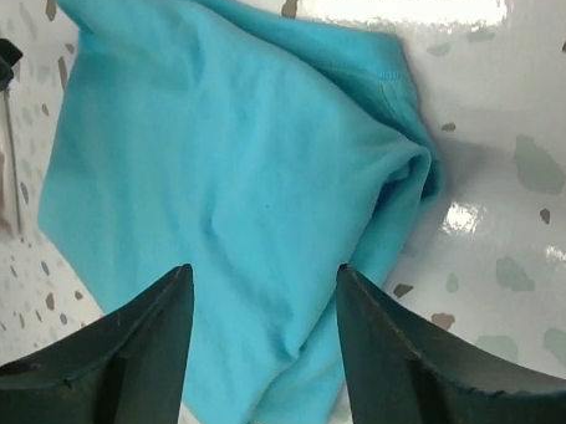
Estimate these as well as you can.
Give the lateral move that would center the gripper on the teal cloth at (245, 143). Use inches. Answer: About 0.3 inches left.
How much reach is still needed along the approach axis to get level with the teal cloth at (245, 143) in inches? Answer: Approx. 3.0 inches.
